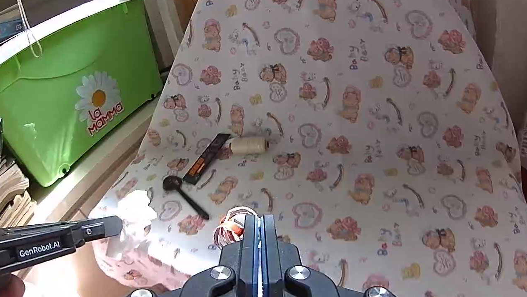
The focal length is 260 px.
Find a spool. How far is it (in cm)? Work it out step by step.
Position in the image: (241, 146)
Endpoints: (229, 146), (268, 144)
Apparent size = √((268 − 229)² + (146 − 144)²) = 39 px
True size ≈ 5.6 cm
Distance = focal length × true size / apparent size = 260 × 5.6 / 39 = 37.3 cm
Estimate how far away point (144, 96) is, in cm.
56.0
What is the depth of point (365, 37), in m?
0.266
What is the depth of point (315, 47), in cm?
29.5
